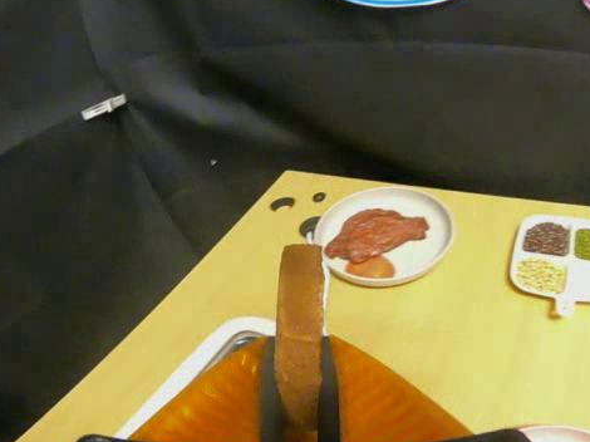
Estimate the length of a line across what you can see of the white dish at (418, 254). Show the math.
Actual size ≈ 20.4 cm
Opposite edges: (313, 236), (452, 236)
Size in the image = 452 - 313 = 139 px
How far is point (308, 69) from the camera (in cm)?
69.6
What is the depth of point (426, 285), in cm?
49.5
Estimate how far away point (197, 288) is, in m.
0.57
